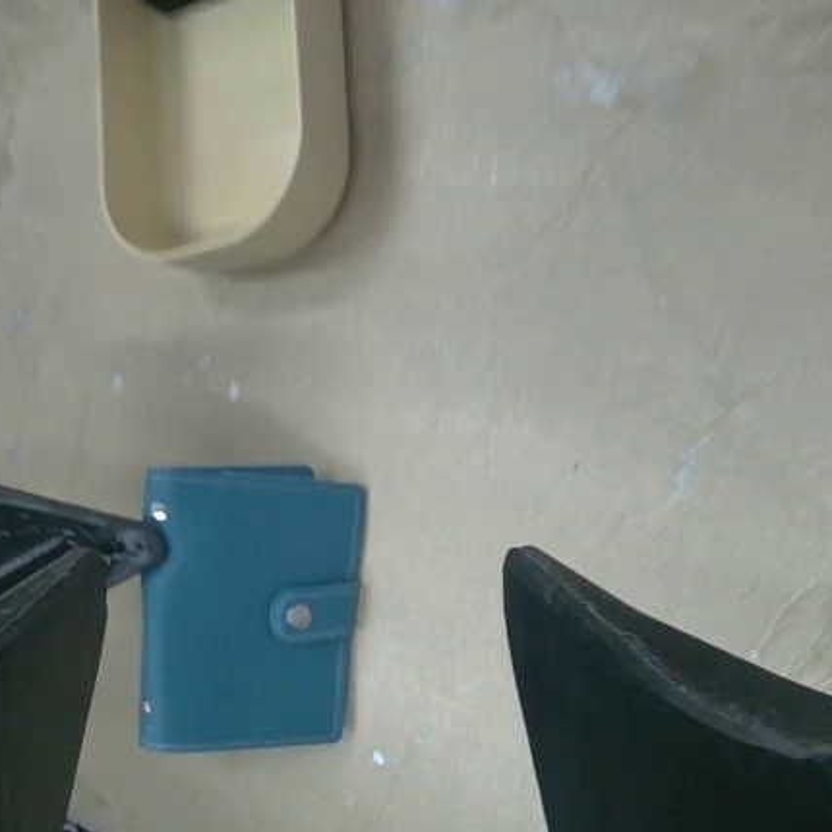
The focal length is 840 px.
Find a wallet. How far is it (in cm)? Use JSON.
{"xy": [252, 585], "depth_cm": 32.0}
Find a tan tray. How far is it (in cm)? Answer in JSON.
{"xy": [225, 72], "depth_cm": 36.8}
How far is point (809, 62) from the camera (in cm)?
25.2
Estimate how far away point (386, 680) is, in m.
0.331
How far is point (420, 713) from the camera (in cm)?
32.3
